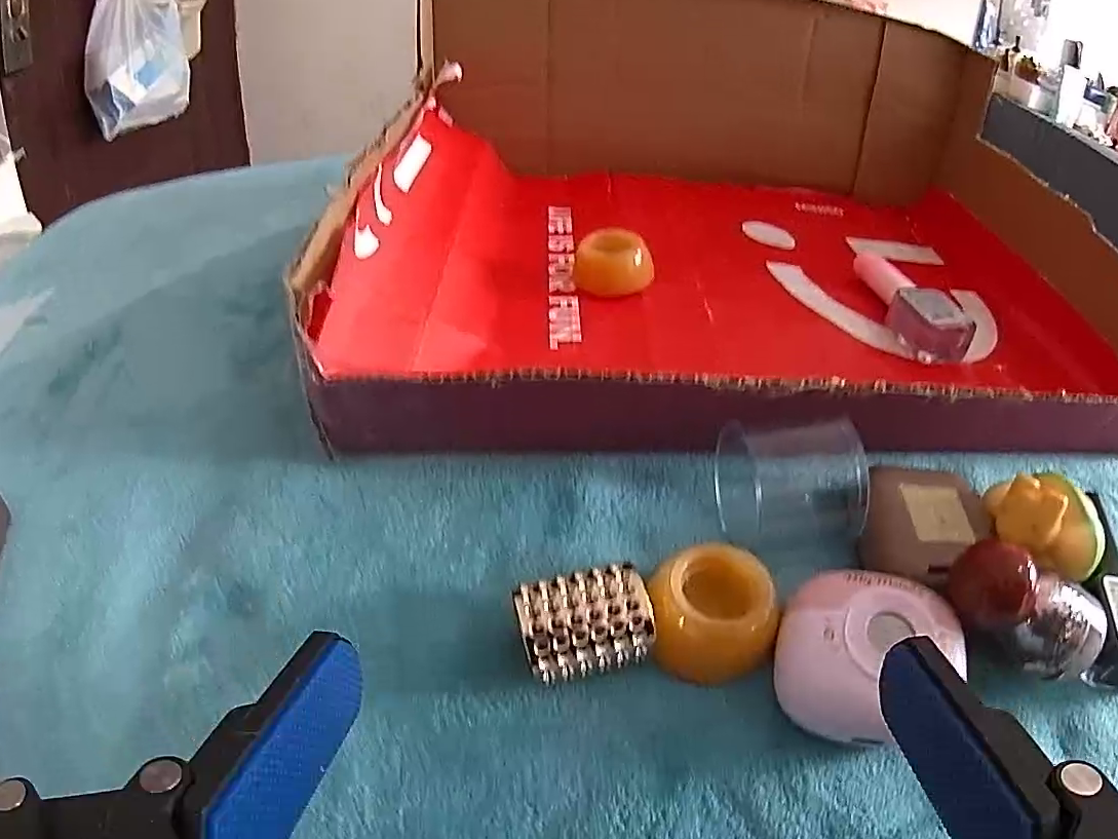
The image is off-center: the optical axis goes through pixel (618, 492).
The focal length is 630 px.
<question>Please state where the small amber cup is relative to the camera as three numbers (x, y, z) in cm, using axes x right, y up, z backward.</question>
<answer>[-0.2, 8.6, -26.5]</answer>
<question>What would the coordinates of the pink nail polish bottle be in the camera's reference frame (x right, y up, z backward), in cm?</question>
<answer>[13.7, 6.4, -25.3]</answer>
